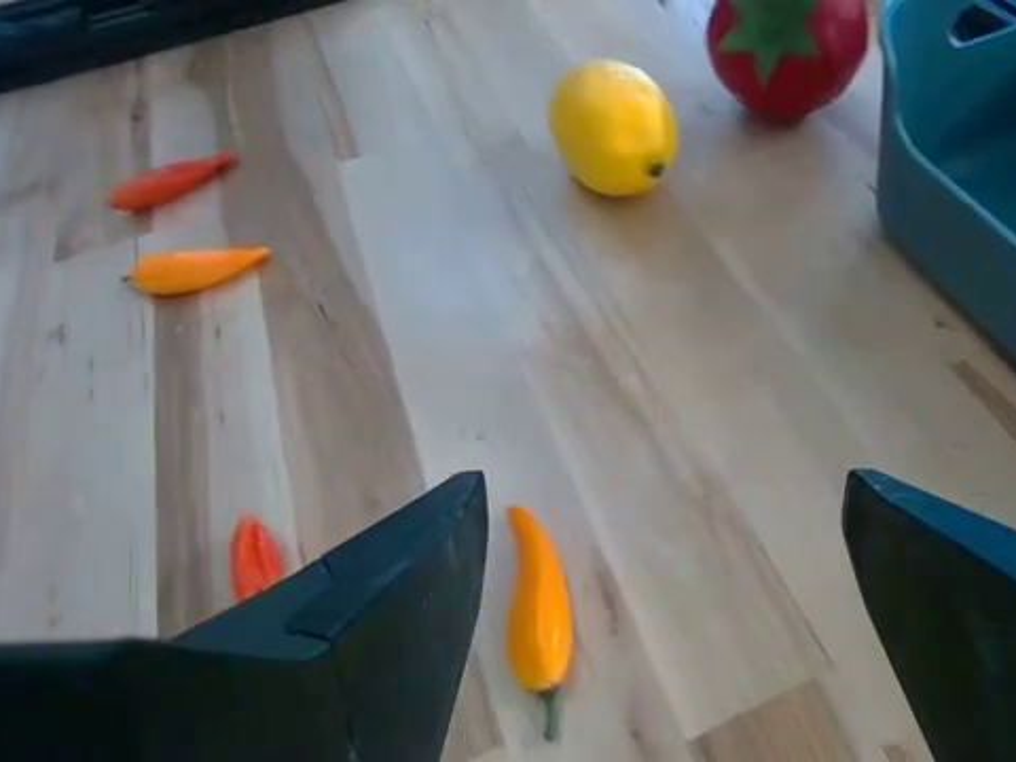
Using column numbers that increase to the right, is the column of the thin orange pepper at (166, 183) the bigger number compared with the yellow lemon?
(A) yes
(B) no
(B) no

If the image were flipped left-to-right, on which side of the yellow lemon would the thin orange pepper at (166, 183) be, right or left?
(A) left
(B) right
(B) right

